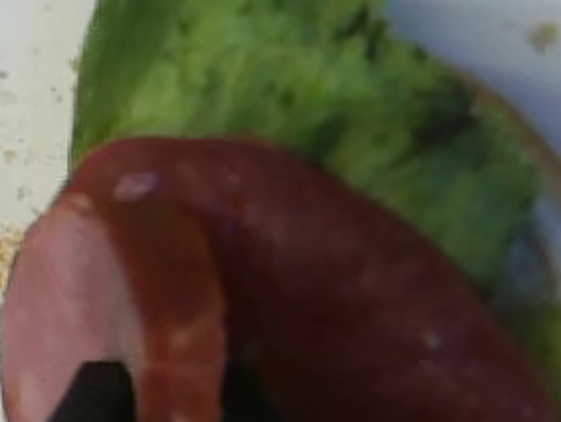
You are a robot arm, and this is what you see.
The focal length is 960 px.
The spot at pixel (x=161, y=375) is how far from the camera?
Around 9.2 centimetres.
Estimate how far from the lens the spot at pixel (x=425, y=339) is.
I'd estimate 11.3 centimetres.
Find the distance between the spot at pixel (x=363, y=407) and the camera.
Approximately 11.2 centimetres.
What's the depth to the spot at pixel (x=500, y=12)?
It's roughly 14.5 centimetres from the lens.
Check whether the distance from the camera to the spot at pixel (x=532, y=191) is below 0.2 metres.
yes
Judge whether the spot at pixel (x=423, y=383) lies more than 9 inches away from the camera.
no
